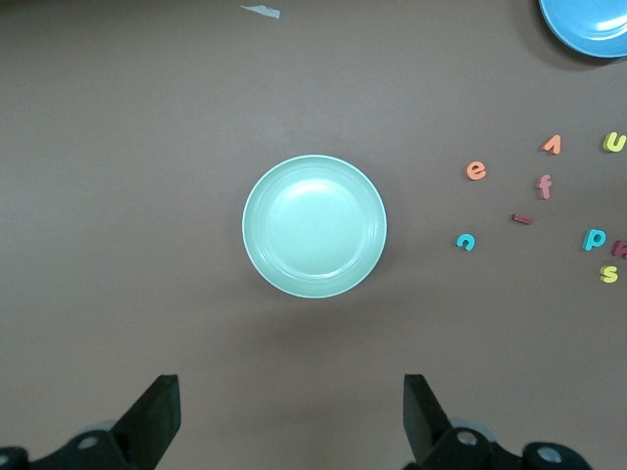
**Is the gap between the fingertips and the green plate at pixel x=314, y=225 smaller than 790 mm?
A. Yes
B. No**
A

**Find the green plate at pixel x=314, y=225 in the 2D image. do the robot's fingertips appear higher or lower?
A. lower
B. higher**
A

